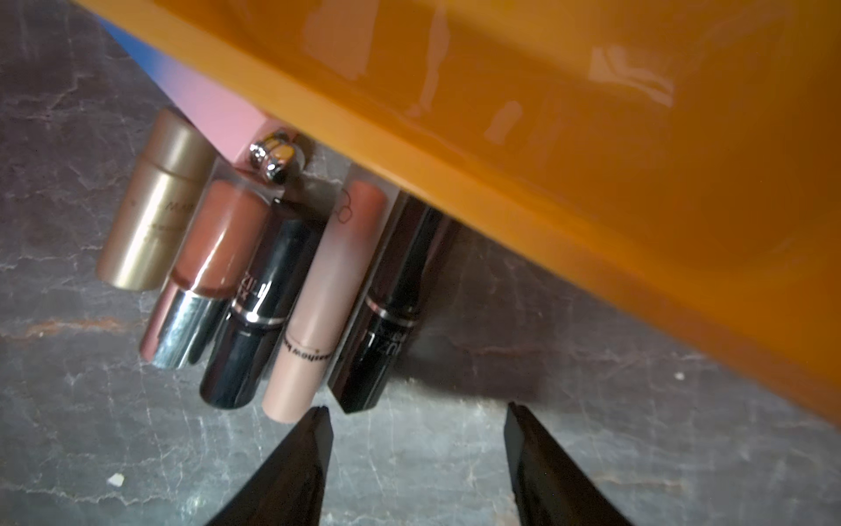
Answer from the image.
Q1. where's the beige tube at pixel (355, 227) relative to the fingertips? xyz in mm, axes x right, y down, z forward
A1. (-20, -60, 3)

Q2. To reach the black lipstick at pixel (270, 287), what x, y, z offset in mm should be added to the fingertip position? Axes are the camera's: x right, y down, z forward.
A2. (-51, -41, 8)

